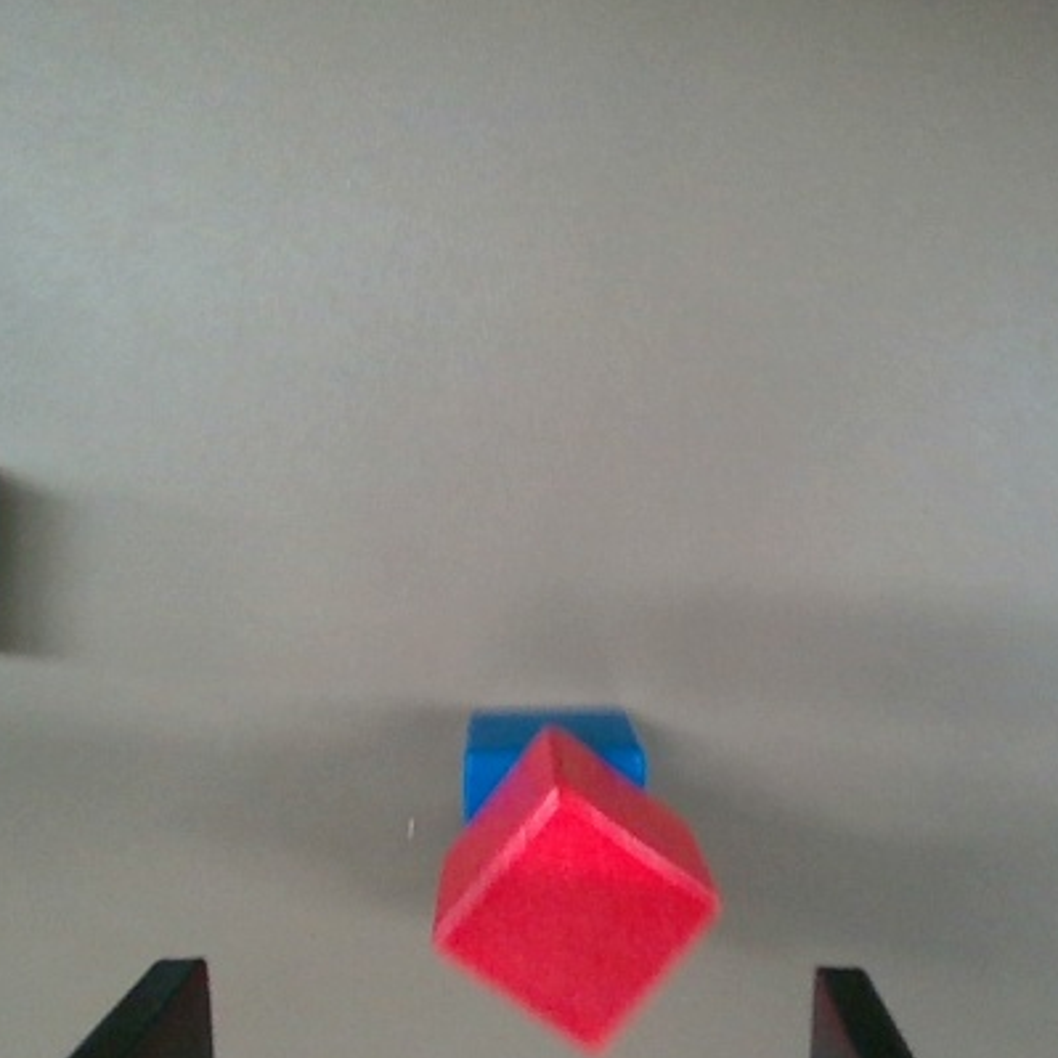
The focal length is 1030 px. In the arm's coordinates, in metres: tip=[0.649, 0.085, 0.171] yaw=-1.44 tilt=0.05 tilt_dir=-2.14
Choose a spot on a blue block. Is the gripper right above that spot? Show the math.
Blue block: pixel (497, 735)
Where the gripper would land: (526, 837)
Offset right in the picture ≈ -0.008 m
Offset up in the picture ≈ 0.006 m
Picture right, in the arm's axes = (cos(yaw), sin(yaw)) = (cos(-1.44), sin(-1.44)) = (0.130, -0.991)
Picture up, in the arm's axes = (-sin(yaw), cos(yaw)) = (0.991, 0.130)
Move = offset right × picture right + offset up × picture up = -0.008 × (0.130, -0.991) + 0.006 × (0.991, 0.130) = (0.005, 0.009) m
New position = tip + move = (0.649, 0.085) + (0.005, 0.009) = (0.654, 0.094) m
Length of the move = √(0.005² + 0.009²) = 0.010 m
Lined up (within 0.02 m)? 0.010 < 0.02, so yes
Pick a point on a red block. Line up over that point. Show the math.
Red block: pixel (574, 894)
Where the gripper would land: (526, 837)
Offset right in the picture ≈ 0.011 m
Offset up in the picture ≈ -0.015 m
Picture right, in the arm's axes = (cos(yaw), sin(yaw)) = (cos(-1.44), sin(-1.44)) = (0.130, -0.991)
Picture up, in the arm's axes = (-sin(yaw), cos(yaw)) = (0.991, 0.130)
Move = offset right × picture right + offset up × picture up = 0.011 × (0.130, -0.991) + (-0.015) × (0.991, 0.130) = (-0.013, -0.013) m
New position = tip + move = (0.649, 0.085) + (-0.013, -0.013) = (0.636, 0.072) m
Length of the move = √((-0.013)² + (-0.013)²) = 0.018 m
Lined up before the move (within 0.02 m)? 0.018 < 0.02, so yes
